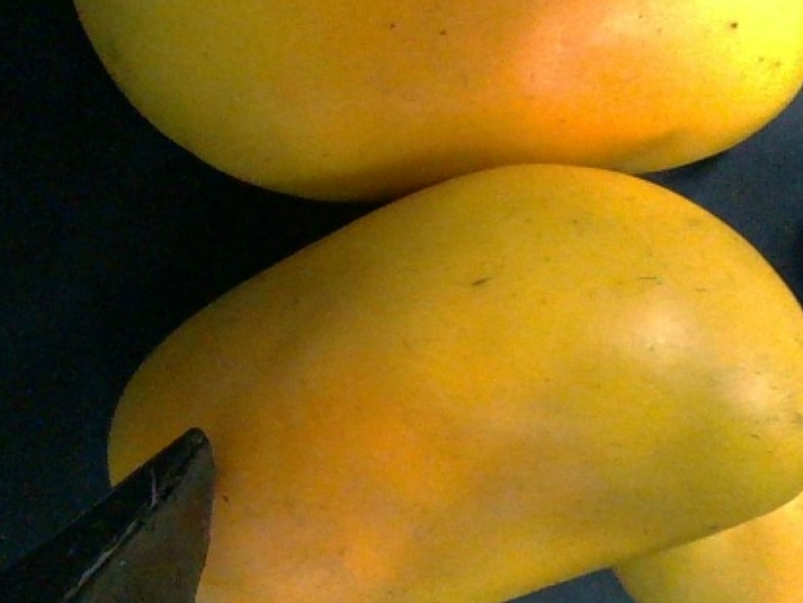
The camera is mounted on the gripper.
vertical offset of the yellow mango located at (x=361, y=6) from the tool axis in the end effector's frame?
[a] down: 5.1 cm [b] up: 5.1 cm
[b] up: 5.1 cm
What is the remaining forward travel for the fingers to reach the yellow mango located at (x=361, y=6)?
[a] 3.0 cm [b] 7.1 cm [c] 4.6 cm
[a] 3.0 cm
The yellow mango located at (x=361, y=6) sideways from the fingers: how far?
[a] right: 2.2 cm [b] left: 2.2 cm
[b] left: 2.2 cm
